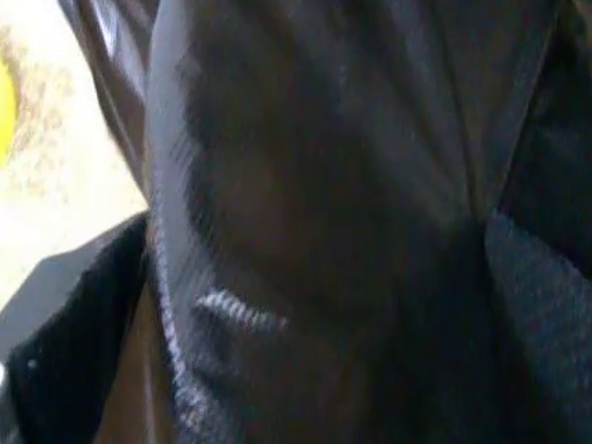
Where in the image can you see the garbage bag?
(354, 213)

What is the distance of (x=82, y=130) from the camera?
14.22 inches

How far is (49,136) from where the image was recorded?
0.356m

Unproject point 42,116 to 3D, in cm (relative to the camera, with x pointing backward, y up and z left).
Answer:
(-35.9, 6.4, 20.7)

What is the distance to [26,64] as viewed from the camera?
1.210 feet

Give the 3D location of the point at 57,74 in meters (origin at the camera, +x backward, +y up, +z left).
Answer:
(-0.370, 0.093, 0.200)

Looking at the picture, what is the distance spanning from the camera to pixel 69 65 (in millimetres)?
374

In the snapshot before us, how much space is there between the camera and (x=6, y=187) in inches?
13.43

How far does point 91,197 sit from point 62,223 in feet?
0.085

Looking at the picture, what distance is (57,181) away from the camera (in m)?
0.348

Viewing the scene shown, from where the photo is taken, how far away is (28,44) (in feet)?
1.223

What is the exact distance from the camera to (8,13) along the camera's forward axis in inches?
14.82
